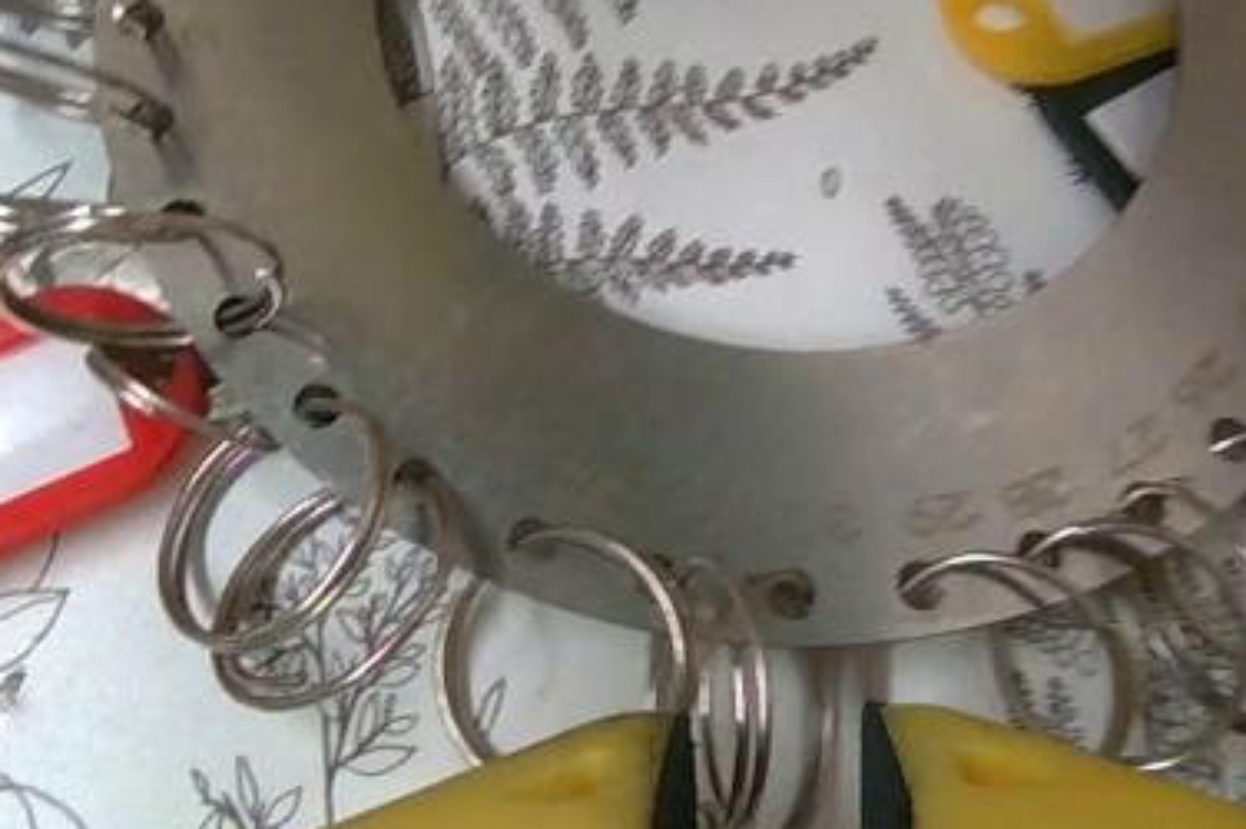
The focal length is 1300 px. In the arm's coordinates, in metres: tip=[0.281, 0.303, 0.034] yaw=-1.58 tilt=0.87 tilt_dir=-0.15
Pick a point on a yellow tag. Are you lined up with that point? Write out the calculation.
Yellow tag: pixel (1025, 11)
Spot straight below the gripper: (743, 785)
Gap right in the picture ≈ 0.031 m
Gap up in the picture ≈ 0.081 m
Picture right, in the arm's axes = (cos(yaw), sin(yaw)) = (cos(-1.58), sin(-1.58)) = (-0.009, -1.000)
Picture up, in the arm's axes = (-sin(yaw), cos(yaw)) = (1.000, -0.009)
Move = gap right × picture right + gap up × picture up = 0.031 × (-0.009, -1.000) + 0.081 × (1.000, -0.009) = (0.081, -0.032) m
Goal = tip + move = (0.281, 0.303) + (0.081, -0.032) = (0.362, 0.271) m
Distance to move = √(0.081² + (-0.032)²) = 0.087 m
Lined up (within 0.02 m)? 0.087 ≥ 0.02, so no
